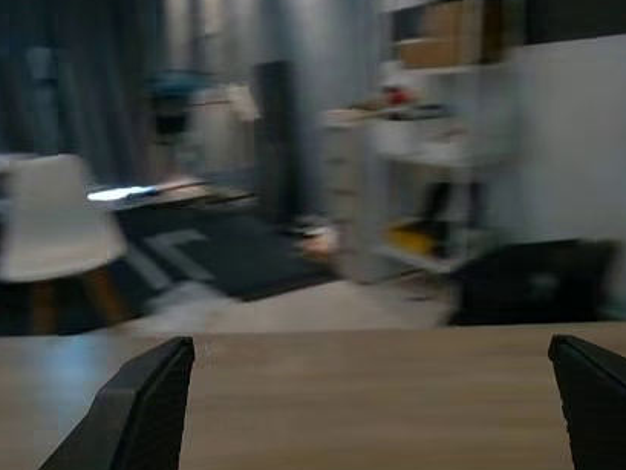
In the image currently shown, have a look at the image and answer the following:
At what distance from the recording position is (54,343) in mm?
631

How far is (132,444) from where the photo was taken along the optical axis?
0.07m

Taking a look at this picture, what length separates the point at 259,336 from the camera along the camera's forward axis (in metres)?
0.61

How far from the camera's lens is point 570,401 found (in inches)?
4.03

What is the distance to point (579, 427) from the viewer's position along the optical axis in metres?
0.10

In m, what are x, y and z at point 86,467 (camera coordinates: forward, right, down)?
(0.071, -0.027, 0.027)

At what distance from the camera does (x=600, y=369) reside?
0.09m

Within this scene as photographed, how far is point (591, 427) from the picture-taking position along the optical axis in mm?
93

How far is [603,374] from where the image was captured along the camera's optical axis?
0.299ft

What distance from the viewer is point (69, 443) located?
76 mm
